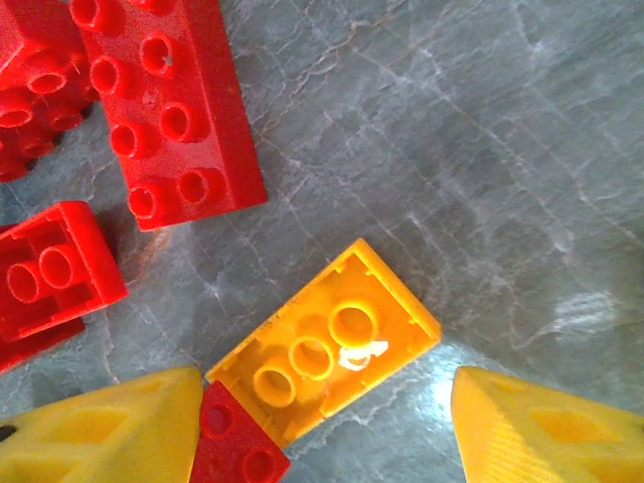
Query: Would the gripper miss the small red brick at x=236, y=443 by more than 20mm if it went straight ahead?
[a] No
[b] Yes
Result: [b] Yes
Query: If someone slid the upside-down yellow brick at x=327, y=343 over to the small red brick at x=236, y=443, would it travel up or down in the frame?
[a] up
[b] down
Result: [b] down
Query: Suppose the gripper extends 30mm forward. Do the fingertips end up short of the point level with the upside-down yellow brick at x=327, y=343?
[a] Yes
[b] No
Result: [b] No
